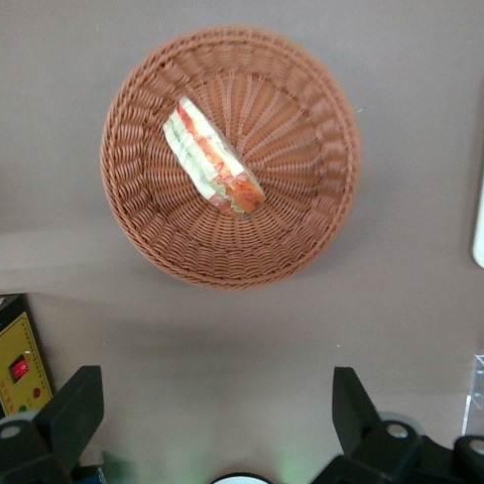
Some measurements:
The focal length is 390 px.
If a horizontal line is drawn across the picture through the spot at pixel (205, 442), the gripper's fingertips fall above it.
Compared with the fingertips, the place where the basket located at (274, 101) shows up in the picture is higher.
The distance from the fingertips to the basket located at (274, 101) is 14.6in.
